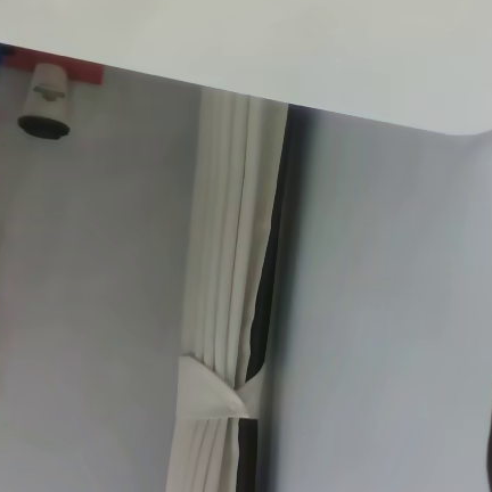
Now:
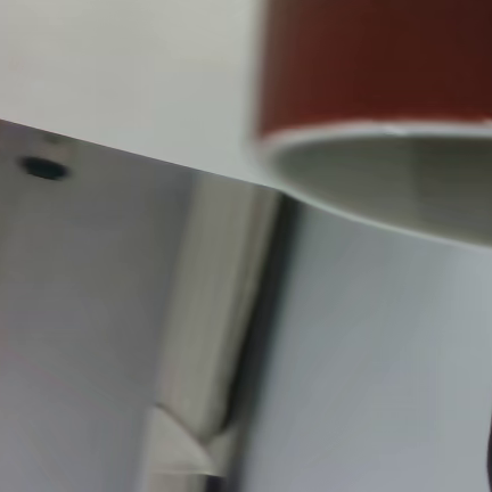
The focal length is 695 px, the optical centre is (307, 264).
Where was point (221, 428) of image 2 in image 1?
[251, 371]
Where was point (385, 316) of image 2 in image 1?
[415, 228]
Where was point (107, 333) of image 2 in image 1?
[126, 288]
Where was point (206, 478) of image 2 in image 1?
[240, 422]
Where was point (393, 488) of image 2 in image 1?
[441, 393]
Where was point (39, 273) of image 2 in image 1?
[51, 234]
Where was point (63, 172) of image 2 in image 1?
[64, 131]
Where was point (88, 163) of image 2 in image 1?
[88, 118]
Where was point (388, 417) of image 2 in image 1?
[429, 326]
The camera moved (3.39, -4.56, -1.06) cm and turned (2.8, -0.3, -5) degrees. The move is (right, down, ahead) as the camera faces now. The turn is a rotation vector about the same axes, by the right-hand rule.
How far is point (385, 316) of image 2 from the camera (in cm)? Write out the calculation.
Same point in image 1: (415, 228)
Lens distortion: small
Without the rotation = (415, 228) rotated by (-2.8, 0.3, 5) degrees = (420, 272)
Disparity in y = 272 - 316 = -44 px
Pixels from centre = 272 - 264 = 8 px
Depth = (focal length * move down - pixels from centre * move ahead) / disparity = (695 * (-4.56) - 8 * (-1.06)) / (-44) = (-3169.2 - (-8.48)) / (-44) = -3160.72 / (-44) = 71.8 cm
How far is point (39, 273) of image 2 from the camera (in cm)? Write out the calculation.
Same point in image 1: (51, 234)
Lens distortion: small
Without the rotation = (51, 234) rotated by (-2.8, 0.3, 5) degrees = (58, 246)
Disparity in y = 246 - 273 = -27 px
Pixels from centre = 246 - 264 = -18 px
Depth = (focal length * move down - pixels from centre * move ahead) / disparity = (695 * (-4.56) - (-18) * (-1.06)) / (-27) = (-3169.2 - 19.08) / (-27) = -3188.28 / (-27) = 118.1 cm
